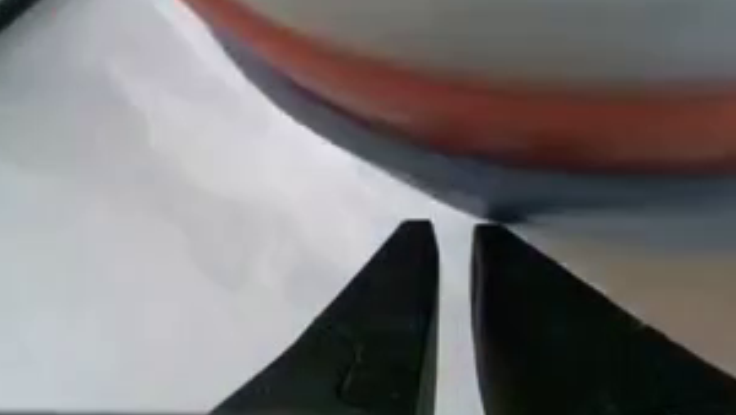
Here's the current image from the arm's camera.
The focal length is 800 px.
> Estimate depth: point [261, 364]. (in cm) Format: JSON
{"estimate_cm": 33.7}
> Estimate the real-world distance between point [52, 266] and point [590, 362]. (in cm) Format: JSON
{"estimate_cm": 37.1}
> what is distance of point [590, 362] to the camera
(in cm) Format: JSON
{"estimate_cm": 6.9}
